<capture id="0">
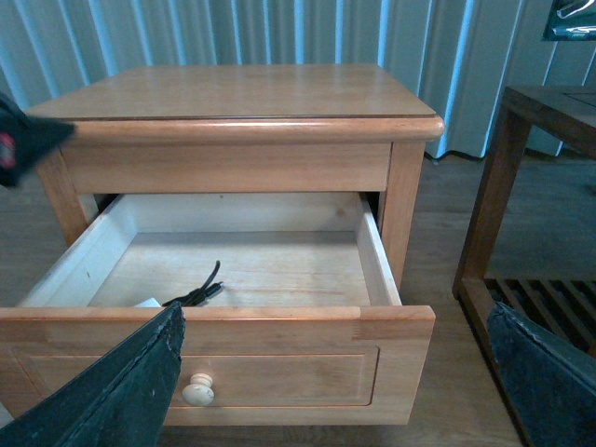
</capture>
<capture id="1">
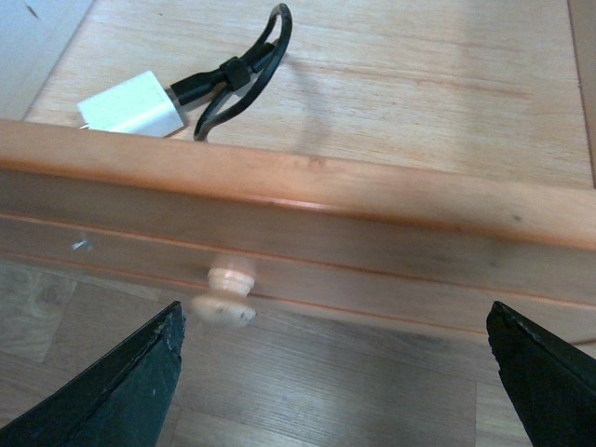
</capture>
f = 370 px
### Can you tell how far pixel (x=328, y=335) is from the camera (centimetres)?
Approximately 52.2 centimeters.

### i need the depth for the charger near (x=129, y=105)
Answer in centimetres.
Approximately 20.5 centimeters.

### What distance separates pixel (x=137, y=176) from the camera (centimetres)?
Approximately 8.5 centimeters.

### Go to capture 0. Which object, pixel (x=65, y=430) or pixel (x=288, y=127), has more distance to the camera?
Pixel (x=288, y=127).

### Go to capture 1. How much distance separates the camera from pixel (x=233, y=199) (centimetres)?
Approximately 8.3 centimeters.

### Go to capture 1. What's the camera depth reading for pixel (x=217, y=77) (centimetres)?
Approximately 22.2 centimeters.

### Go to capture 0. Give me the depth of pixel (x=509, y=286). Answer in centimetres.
Approximately 86.3 centimeters.

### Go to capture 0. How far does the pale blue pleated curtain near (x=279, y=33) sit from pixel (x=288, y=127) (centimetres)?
Approximately 118.8 centimeters.

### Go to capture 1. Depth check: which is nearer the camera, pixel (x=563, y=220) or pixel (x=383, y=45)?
Pixel (x=563, y=220).

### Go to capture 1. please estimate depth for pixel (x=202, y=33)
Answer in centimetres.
Approximately 25.4 centimeters.

